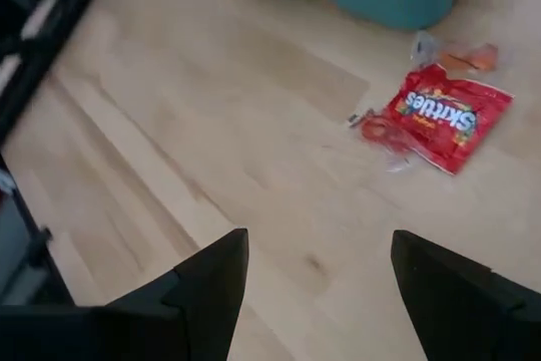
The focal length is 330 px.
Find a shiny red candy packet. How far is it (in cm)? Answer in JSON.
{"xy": [444, 110], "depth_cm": 25.5}
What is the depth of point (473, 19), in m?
0.27
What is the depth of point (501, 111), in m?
0.24
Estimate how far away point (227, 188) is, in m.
0.35
